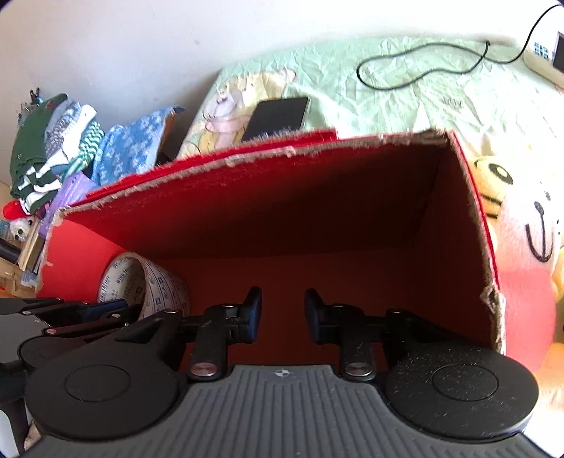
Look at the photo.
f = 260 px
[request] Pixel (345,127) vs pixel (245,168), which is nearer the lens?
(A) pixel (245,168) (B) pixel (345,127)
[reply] A
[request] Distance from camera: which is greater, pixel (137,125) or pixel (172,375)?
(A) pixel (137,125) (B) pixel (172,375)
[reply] A
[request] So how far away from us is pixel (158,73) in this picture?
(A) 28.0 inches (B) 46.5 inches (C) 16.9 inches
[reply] C
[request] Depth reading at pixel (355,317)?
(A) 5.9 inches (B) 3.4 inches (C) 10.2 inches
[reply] B
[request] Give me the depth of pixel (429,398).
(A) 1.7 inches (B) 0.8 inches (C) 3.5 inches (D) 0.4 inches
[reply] A
